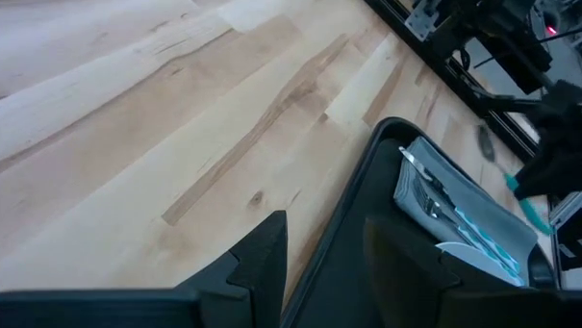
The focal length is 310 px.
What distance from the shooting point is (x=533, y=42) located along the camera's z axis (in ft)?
2.462

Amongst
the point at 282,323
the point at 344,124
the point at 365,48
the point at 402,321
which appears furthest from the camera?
the point at 365,48

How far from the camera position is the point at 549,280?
42.0 centimetres

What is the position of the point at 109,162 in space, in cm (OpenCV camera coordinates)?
(-13.6, -0.1, 23.5)

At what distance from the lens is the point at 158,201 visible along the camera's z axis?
9.43 inches

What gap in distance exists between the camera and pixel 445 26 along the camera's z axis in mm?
555

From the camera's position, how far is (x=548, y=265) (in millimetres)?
431

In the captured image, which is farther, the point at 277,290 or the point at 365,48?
the point at 365,48

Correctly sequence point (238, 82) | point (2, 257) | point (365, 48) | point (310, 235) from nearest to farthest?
point (2, 257) → point (310, 235) → point (238, 82) → point (365, 48)

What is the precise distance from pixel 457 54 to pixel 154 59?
60.3cm

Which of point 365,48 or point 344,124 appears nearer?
point 344,124

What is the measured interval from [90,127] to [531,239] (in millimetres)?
560

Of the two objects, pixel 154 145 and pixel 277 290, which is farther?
pixel 154 145

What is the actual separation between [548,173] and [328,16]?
14.66 inches

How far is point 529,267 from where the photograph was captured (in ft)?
1.404

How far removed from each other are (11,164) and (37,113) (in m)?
0.041

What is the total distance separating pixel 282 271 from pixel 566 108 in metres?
0.406

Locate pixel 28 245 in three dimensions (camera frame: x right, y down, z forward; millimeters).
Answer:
(-160, 50, 191)

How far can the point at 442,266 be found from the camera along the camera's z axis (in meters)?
0.066

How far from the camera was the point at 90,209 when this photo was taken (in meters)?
0.216

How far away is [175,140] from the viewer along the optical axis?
270 millimetres

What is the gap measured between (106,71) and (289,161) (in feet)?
0.592

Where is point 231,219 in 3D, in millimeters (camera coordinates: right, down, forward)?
(-50, 47, 262)
